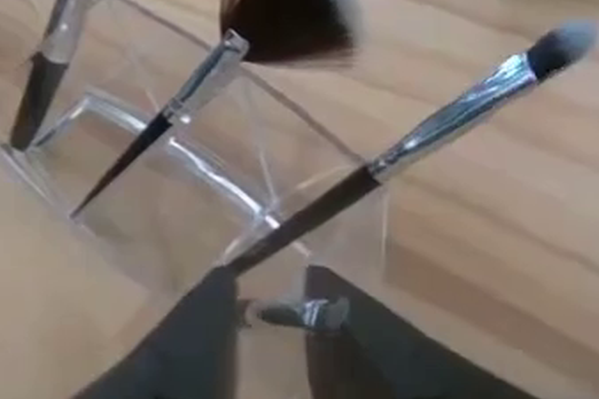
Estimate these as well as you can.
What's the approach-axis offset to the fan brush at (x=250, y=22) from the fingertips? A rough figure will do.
about 5 cm
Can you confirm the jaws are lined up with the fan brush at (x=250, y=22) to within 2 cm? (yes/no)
no
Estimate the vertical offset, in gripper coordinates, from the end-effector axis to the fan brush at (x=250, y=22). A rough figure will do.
up 5 cm
